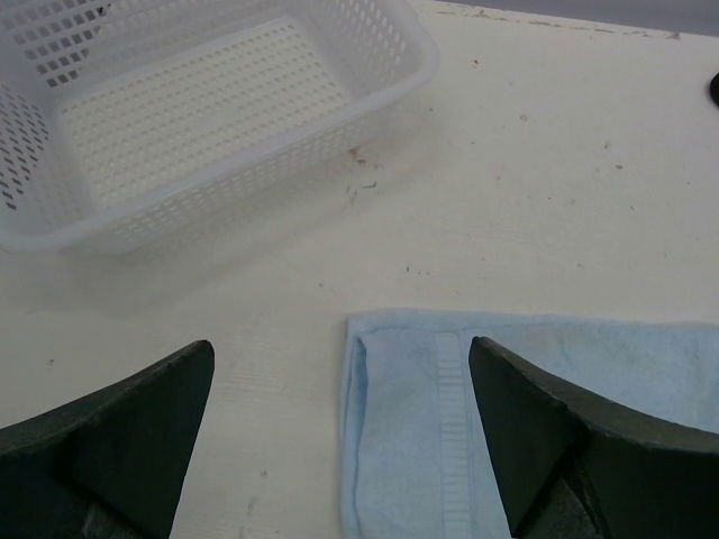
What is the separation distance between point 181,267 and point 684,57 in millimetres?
595

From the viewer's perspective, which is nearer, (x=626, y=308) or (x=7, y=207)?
(x=7, y=207)

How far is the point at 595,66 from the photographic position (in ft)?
1.603

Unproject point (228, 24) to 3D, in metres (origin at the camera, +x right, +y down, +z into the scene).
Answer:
(-0.149, -0.269, 0.468)

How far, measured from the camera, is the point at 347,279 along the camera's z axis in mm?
382

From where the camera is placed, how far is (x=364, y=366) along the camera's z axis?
0.354m

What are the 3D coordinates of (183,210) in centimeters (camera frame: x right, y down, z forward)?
(-14.5, -4.9, 34.4)

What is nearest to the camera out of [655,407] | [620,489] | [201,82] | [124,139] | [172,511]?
[620,489]

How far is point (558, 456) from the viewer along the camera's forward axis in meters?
0.085

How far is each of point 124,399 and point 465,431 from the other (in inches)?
11.48

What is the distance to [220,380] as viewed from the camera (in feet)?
1.135

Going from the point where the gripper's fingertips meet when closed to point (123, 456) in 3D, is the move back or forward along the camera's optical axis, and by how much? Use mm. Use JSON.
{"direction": "back", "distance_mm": 58}

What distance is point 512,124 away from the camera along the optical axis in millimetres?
453

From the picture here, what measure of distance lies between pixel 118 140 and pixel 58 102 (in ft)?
0.252

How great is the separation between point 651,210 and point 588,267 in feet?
0.319

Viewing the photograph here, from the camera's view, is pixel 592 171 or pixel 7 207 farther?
pixel 592 171

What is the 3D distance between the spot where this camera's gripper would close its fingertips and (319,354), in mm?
215

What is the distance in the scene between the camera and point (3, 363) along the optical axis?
0.343 m

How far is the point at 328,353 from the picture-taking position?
358mm

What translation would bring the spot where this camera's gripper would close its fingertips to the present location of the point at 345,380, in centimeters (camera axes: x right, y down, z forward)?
(-0.9, 6.1, 20.2)

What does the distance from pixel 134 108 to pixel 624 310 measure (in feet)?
1.647

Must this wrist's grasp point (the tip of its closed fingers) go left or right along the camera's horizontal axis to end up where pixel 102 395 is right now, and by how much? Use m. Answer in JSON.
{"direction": "left", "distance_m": 0.050}

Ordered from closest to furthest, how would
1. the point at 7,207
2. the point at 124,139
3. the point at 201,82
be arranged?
the point at 7,207
the point at 124,139
the point at 201,82

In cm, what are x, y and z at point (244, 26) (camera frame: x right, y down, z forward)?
(-13.4, -27.0, 47.4)

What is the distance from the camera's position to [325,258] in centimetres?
38.8

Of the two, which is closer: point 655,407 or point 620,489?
point 620,489

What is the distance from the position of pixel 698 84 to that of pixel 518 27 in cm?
21.0
